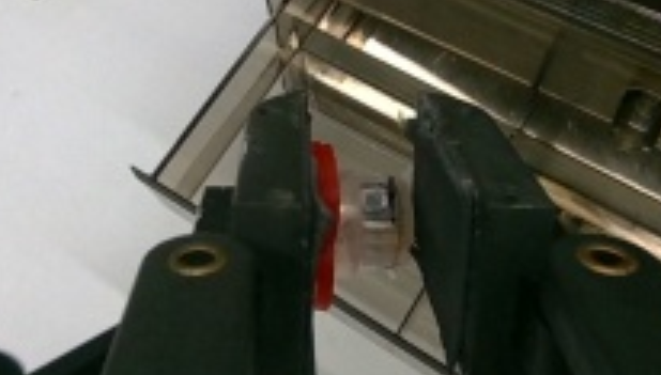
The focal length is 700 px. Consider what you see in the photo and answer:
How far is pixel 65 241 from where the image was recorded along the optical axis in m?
0.239

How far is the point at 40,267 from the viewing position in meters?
0.235

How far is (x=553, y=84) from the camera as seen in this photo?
0.548ft

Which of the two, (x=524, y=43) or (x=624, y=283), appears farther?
(x=524, y=43)

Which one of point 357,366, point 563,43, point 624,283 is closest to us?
point 624,283

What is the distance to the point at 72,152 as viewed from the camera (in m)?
0.251

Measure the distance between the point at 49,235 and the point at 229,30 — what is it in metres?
0.102

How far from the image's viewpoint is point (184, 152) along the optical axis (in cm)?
18.5

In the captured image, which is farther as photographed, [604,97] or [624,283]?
[604,97]

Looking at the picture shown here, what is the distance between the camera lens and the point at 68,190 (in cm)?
24.6

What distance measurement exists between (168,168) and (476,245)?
121 mm

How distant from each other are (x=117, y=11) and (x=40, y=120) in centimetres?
5.5

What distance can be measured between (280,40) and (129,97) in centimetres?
8.5

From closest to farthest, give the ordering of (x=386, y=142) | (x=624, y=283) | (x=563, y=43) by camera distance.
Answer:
(x=624, y=283) < (x=563, y=43) < (x=386, y=142)

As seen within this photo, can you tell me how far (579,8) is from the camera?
14.6cm

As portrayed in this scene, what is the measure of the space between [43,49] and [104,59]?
26mm

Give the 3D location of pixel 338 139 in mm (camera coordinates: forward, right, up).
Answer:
(248, 3, 17)

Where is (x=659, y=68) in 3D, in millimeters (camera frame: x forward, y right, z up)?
(144, 68, 25)

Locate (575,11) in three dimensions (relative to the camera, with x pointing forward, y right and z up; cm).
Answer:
(14.5, 5.2, 3.7)

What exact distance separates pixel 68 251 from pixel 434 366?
0.136m

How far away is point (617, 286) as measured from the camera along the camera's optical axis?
0.070 m

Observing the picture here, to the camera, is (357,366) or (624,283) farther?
(357,366)

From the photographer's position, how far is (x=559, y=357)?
7.3cm
